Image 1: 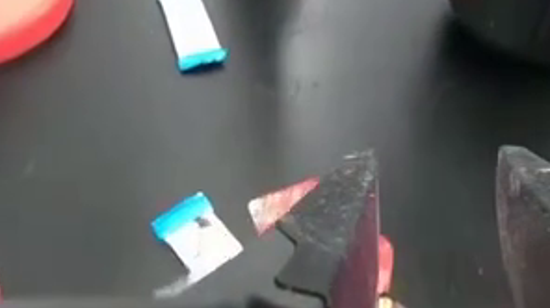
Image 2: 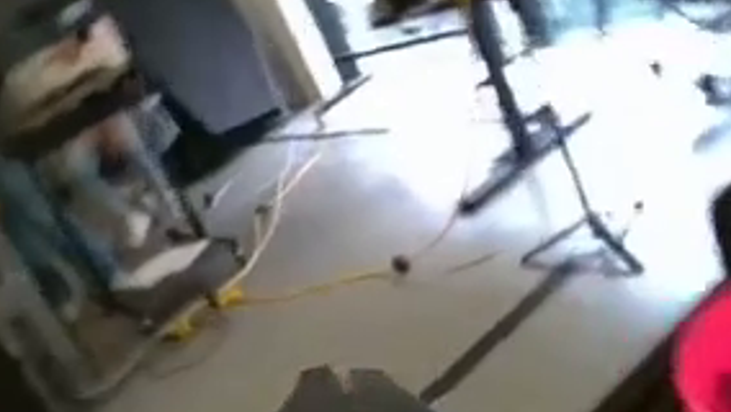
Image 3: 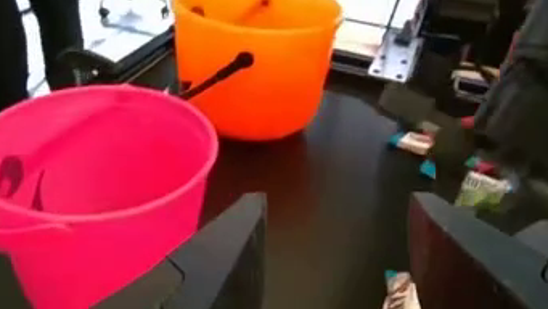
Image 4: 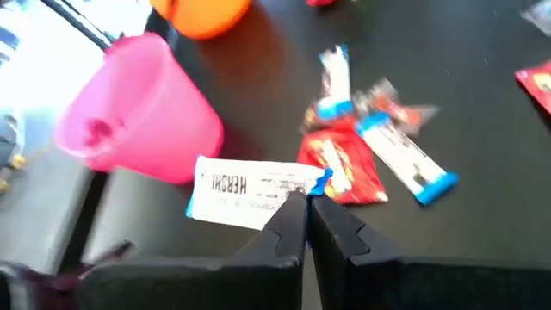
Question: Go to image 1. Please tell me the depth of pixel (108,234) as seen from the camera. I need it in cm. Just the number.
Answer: 36.8

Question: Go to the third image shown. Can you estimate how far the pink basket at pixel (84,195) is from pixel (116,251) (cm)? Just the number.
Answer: 13.2

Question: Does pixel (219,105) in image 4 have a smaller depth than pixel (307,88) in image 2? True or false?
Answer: true

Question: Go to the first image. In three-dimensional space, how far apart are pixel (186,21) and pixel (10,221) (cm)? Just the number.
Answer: 18.9

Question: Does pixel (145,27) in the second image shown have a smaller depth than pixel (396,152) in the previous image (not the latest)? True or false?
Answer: false

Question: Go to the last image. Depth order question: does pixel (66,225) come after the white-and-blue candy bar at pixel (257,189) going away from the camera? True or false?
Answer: true

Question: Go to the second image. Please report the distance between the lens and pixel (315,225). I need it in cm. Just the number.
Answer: 360.1

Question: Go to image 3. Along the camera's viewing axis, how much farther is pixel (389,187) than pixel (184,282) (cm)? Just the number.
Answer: 43.6

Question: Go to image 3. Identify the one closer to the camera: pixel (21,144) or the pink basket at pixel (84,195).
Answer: pixel (21,144)

